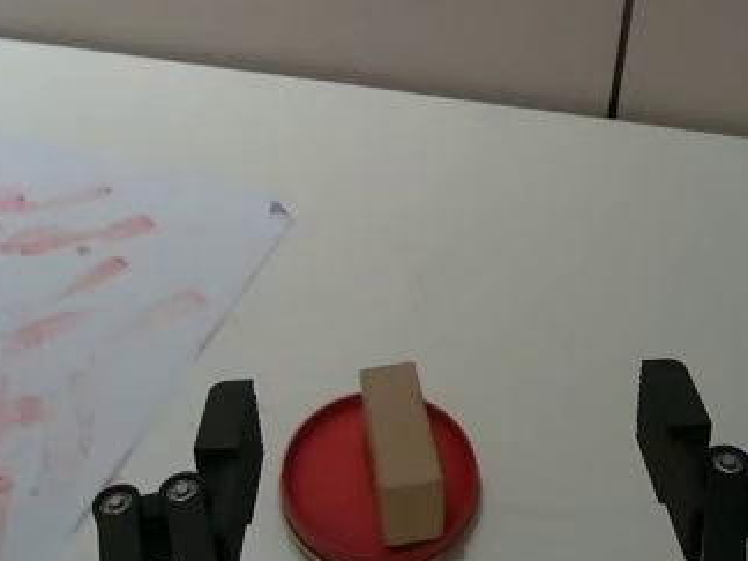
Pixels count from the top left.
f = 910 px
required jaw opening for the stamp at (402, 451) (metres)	0.02
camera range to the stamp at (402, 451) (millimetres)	264
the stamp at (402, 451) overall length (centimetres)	5
